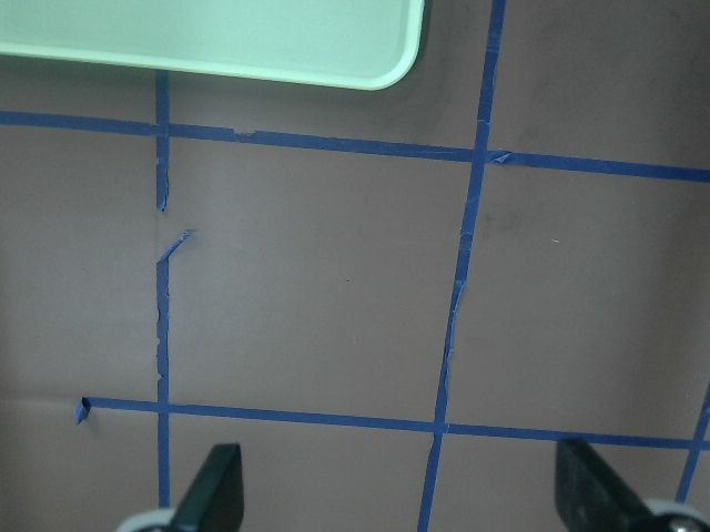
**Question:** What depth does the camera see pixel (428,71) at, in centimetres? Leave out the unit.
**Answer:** 38.3

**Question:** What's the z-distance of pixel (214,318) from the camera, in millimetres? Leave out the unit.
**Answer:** 431

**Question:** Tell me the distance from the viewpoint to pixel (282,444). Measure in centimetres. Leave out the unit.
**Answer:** 46.3

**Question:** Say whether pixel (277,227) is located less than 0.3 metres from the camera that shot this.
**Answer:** nope

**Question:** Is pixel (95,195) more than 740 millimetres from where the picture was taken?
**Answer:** nope

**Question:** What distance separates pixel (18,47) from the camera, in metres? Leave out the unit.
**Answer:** 0.366

